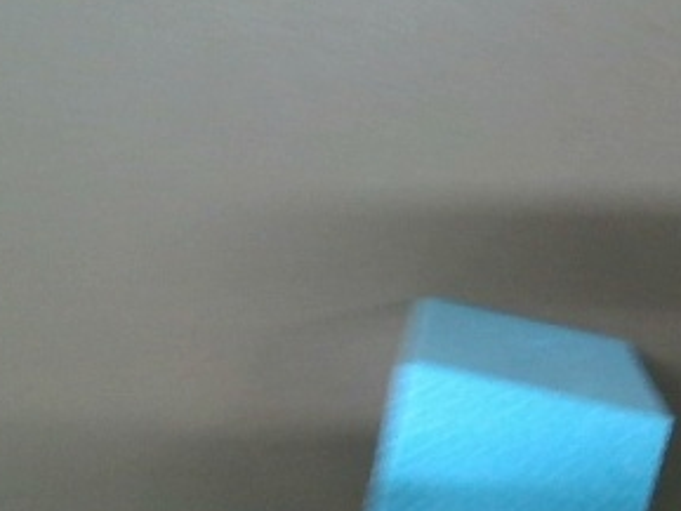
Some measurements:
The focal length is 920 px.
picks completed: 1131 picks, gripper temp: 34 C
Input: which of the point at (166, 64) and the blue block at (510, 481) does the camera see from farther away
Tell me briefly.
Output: I'd go with the point at (166, 64).
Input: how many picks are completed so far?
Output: 1131 picks
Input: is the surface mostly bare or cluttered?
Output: mostly bare
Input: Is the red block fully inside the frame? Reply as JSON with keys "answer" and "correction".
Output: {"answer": "no", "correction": "the block is blue, not red, and it's cut off by the bottom edge of the frame"}
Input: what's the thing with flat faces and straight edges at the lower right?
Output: a block
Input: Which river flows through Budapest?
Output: The Danube flows through Budapest.
